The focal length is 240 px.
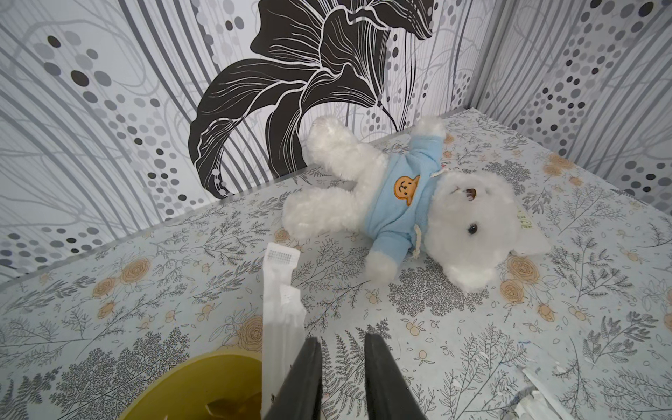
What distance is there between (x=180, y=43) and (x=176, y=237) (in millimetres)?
265

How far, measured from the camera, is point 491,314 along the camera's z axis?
296 millimetres

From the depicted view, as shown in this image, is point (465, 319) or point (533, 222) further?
point (533, 222)

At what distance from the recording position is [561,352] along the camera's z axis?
0.877ft

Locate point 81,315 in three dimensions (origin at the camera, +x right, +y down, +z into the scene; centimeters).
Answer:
(-34.8, 13.1, 31.8)

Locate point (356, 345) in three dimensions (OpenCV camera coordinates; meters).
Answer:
(0.019, 0.148, 0.280)

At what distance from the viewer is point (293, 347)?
0.102 metres

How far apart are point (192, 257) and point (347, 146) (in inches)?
11.26

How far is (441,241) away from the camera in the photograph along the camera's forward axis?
0.941 ft

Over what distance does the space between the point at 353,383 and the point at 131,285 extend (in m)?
0.335

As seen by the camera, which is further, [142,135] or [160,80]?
[142,135]

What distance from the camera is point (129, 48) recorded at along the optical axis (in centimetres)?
29.0

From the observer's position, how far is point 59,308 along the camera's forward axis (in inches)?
12.82

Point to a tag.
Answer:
(523,221)

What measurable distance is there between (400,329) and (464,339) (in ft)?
0.243

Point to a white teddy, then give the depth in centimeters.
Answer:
(400, 204), 30.7 centimeters

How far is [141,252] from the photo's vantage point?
0.375 m

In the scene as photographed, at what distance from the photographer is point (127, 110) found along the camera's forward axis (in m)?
0.323

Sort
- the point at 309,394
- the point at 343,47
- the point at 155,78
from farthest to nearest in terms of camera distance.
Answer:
the point at 343,47
the point at 155,78
the point at 309,394
